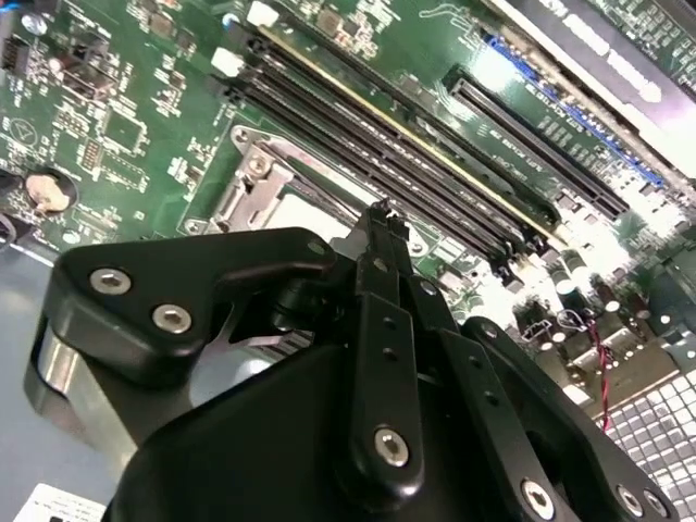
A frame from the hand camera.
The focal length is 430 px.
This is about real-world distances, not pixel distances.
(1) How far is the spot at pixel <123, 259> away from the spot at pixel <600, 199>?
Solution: 6.8 inches
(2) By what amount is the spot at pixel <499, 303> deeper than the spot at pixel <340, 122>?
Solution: 1.9 inches
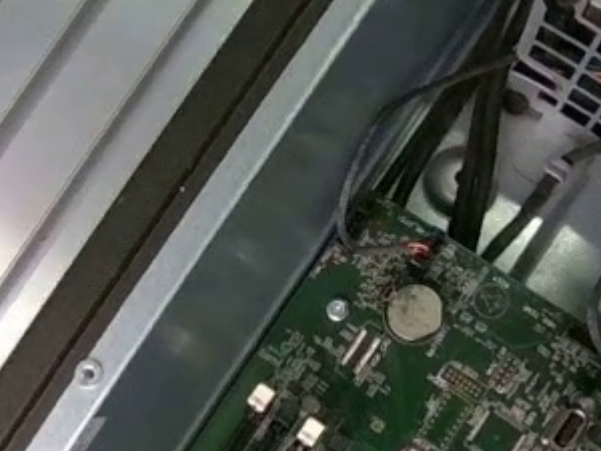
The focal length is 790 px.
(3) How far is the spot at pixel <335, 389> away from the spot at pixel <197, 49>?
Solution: 6.1 inches
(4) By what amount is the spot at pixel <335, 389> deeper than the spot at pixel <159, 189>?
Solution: 5.3 inches
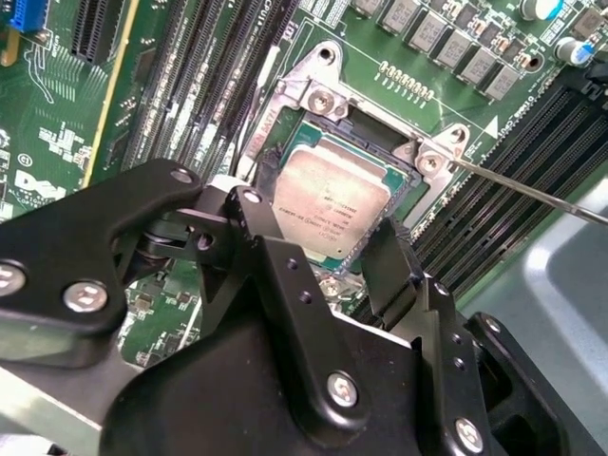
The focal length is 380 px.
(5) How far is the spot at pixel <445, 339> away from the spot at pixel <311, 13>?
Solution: 4.0 inches
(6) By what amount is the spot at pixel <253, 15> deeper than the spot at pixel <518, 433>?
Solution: 1.0 inches
